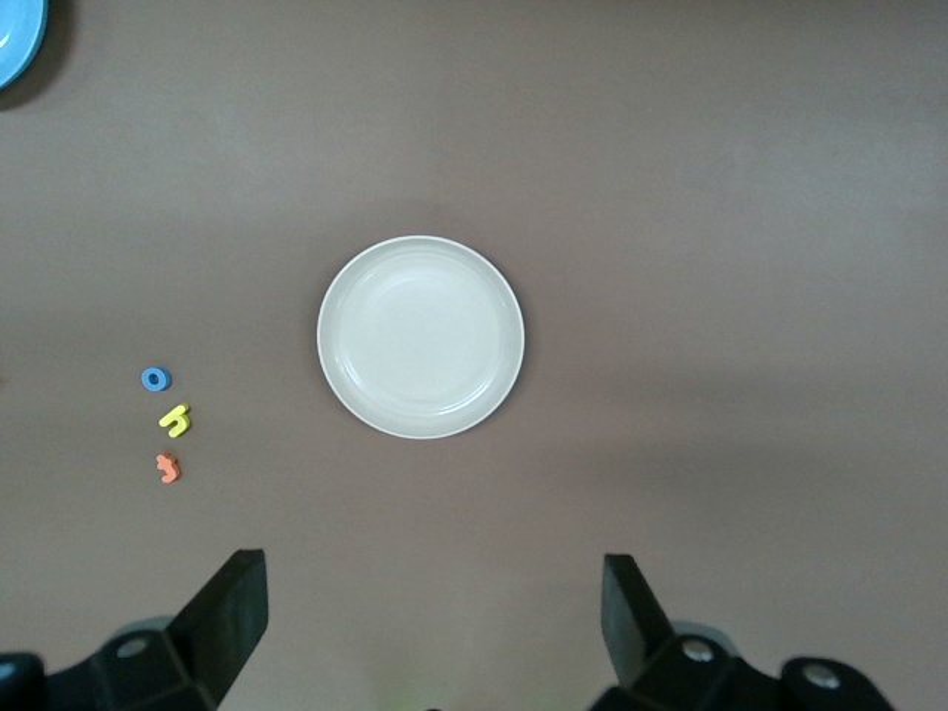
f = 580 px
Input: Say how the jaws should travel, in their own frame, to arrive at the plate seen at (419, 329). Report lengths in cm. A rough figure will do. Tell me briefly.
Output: 4 cm left, 4 cm up and 41 cm forward in the hand's frame.
